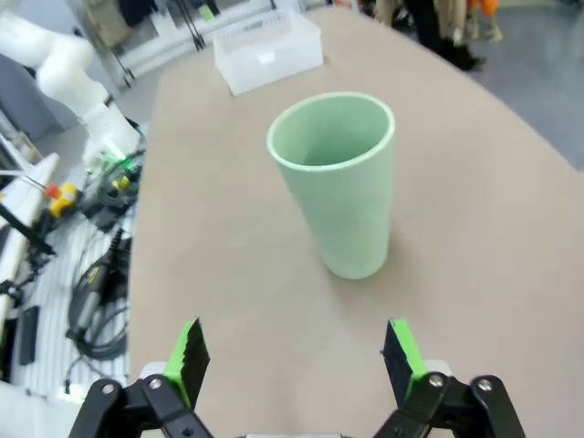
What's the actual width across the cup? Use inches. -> around 3 inches
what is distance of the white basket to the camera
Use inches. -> around 30 inches
